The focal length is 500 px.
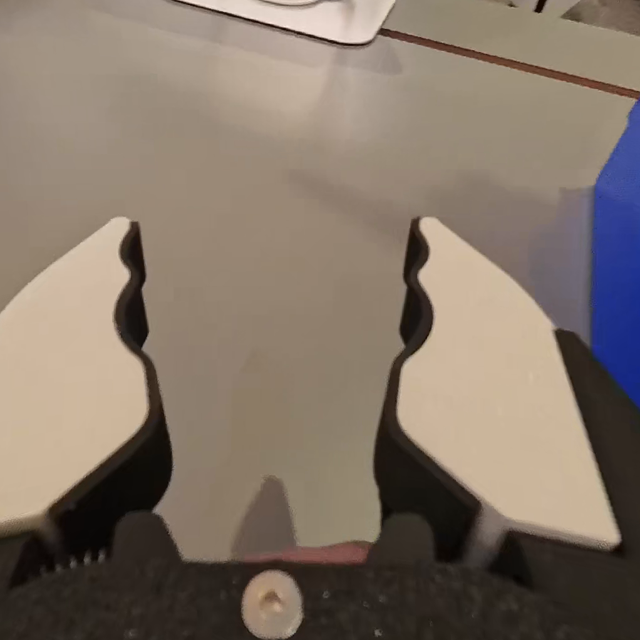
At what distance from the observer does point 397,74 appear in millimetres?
423

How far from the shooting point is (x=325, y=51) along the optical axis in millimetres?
432

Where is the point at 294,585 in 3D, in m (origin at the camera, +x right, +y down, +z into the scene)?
(-0.003, 0.026, 0.055)

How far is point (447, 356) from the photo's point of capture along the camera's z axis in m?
0.087

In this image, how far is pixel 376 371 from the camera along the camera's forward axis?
240mm

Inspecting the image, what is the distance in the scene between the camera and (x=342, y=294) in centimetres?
26.4

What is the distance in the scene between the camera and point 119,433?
7.1 centimetres

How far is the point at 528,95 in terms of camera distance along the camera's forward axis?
434mm

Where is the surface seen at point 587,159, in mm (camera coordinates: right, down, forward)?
(199, -125, 385)

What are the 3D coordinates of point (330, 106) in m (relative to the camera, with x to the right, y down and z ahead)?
(0.007, -0.169, 0.374)

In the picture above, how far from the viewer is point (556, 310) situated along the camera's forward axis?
28.3 cm

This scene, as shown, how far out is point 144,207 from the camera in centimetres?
27.7
